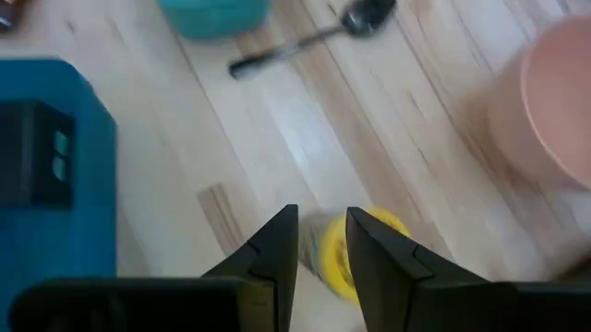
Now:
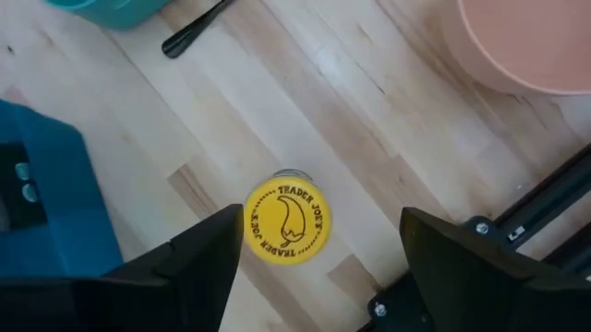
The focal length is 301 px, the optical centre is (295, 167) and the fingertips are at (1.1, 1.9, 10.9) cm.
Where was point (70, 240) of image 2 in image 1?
[85, 235]
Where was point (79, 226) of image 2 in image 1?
[94, 223]
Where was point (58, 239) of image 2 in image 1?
[77, 229]
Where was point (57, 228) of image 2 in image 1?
[78, 218]
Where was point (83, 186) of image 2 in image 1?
[105, 182]
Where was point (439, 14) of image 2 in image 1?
[483, 99]
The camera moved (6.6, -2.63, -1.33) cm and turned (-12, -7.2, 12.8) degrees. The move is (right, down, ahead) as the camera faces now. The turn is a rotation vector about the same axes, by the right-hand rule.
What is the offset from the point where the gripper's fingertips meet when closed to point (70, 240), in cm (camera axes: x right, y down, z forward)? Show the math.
In image 1: (85, 235)
Lens distortion: small
With the camera's turn undone = (85, 235) rotated by (12, 7.2, -12.8) degrees = (154, 205)
Disparity in x = 154 - 70 = 84 px
Pixels from centre = 154 - 295 = -141 px
Depth = (focal length × move right - pixels from centre × move ahead) / disparity = (301 × 6.6 - (-141) × (-1.33)) / 84 = (1986.6 - 187.53) / 84 = 1799.07 / 84 = 21.4 cm
Right of the camera ≈ -16.2 cm
Down from the camera ≈ 5.2 cm
Offset = (right, down, depth) - fingertips = (-16.2, 5.2, 21.4) - (1.1, 1.9, 10.9) = (-17.3, 3.3, 10.5) cm
Would closing now pinch that exact spot? no
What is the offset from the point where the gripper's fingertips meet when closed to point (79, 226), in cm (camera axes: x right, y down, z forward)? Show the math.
In image 1: (94, 223)
Lens distortion: small
With the camera's turn undone = (94, 223) rotated by (12, 7.2, -12.8) degrees = (158, 193)
Disparity in x = 158 - 79 = 79 px
Pixels from centre = 158 - 295 = -137 px
Depth = (focal length × move right - pixels from centre × move ahead) / disparity = (301 × 6.6 - (-137) × (-1.33)) / 79 = (1986.6 - 182.21) / 79 = 1804.39 / 79 = 22.8 cm
Right of the camera ≈ -16.5 cm
Down from the camera ≈ 4.5 cm
Offset = (right, down, depth) - fingertips = (-16.5, 4.5, 22.8) - (1.1, 1.9, 10.9) = (-17.6, 2.6, 11.9) cm
Would closing now pinch that exact spot? no
